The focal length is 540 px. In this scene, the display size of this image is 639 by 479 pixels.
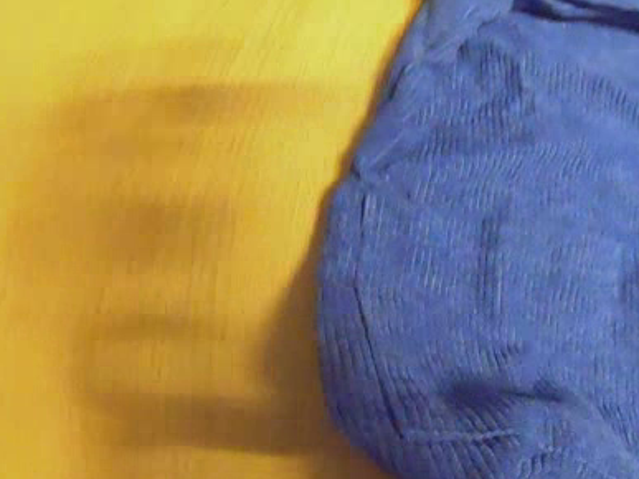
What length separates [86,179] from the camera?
0.23 meters

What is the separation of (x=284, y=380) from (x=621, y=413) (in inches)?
5.15

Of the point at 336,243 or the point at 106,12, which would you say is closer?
the point at 336,243

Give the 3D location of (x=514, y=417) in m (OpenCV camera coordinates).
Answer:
(0.062, 0.066, 0.154)

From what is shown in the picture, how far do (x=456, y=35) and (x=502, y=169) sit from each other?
0.08 meters

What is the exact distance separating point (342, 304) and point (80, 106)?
0.19m

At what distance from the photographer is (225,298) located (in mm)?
207

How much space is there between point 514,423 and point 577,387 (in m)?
0.04

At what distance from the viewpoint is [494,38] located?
23.7 centimetres

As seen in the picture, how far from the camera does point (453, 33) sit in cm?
23.4

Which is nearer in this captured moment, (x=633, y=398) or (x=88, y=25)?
(x=633, y=398)

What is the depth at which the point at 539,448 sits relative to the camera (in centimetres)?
14.8

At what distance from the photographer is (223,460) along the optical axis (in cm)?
18.5

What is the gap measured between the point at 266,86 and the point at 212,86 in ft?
0.09

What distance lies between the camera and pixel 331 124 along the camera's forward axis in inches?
9.23

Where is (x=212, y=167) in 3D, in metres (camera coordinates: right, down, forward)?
(-0.049, -0.036, 0.231)

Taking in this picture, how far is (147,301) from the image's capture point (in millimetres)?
209

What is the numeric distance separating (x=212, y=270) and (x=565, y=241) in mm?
143

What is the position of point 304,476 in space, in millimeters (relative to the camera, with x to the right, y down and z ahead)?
(-10, 99, 180)

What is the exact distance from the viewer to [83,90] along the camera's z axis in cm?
25.8
